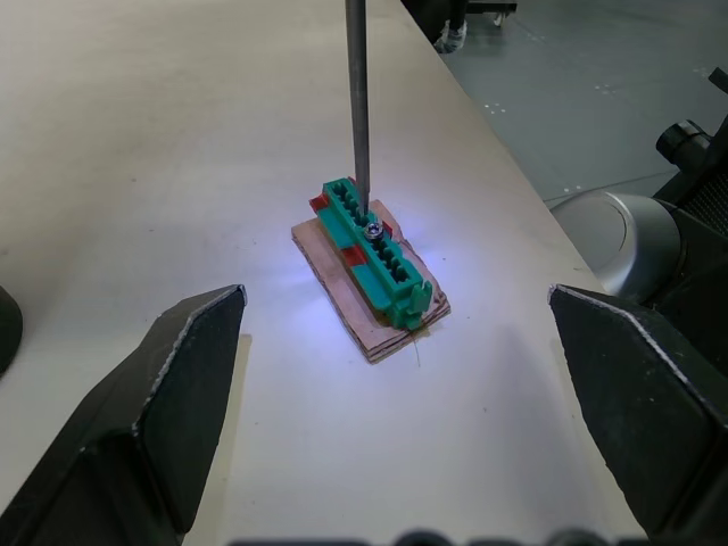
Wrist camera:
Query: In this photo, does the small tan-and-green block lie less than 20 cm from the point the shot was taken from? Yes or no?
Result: yes
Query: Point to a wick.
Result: This image doesn't seem to have a wick in it.
